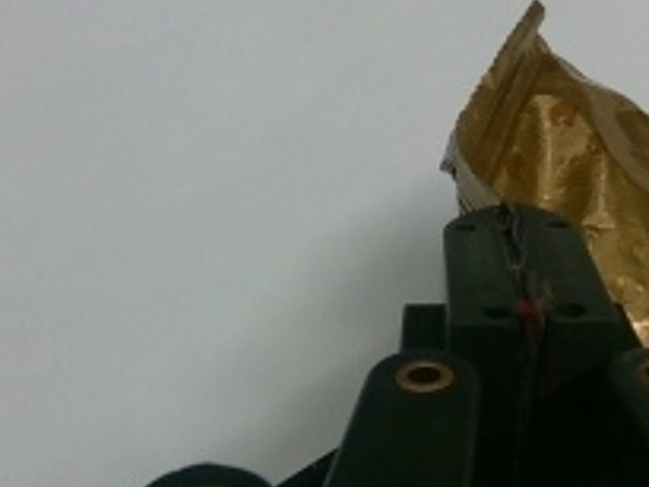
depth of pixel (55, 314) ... 8 inches
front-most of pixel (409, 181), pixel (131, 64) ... pixel (409, 181)
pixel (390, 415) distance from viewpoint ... 3 inches
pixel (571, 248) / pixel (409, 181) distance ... 5 inches
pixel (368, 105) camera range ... 10 inches
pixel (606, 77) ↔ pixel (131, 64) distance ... 7 inches
